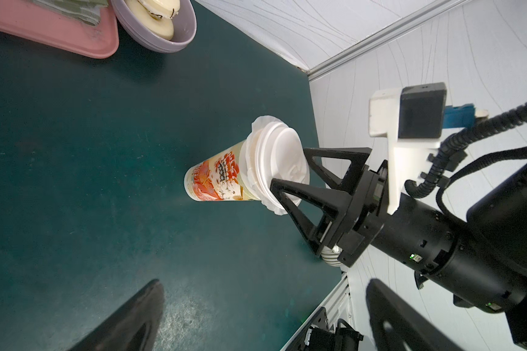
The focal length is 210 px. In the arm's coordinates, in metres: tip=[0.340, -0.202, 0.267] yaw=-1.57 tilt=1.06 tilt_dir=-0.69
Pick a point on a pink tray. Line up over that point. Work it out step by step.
Pink tray: at (28, 14)
Going straight down, the gripper lands at: (113, 259)
Gap right in the picture ≈ -0.122 m
Gap up in the picture ≈ 0.248 m
Picture right, in the arm's axes = (cos(yaw), sin(yaw)) = (cos(-1.57), sin(-1.57)) = (0.001, -1.000)
Picture up, in the arm's axes = (-sin(yaw), cos(yaw)) = (1.000, 0.001)
Move = gap right · picture right + gap up · picture up = -0.122 · (0.001, -1.000) + 0.248 · (1.000, 0.001) = (0.248, 0.122) m
New position = tip + move = (0.340, -0.202) + (0.248, 0.122) = (0.588, -0.080) m
Distance to move = √(0.248² + 0.122²) = 0.276 m
Lined up already (within 0.02 m)? 0.276 ≥ 0.02, so no
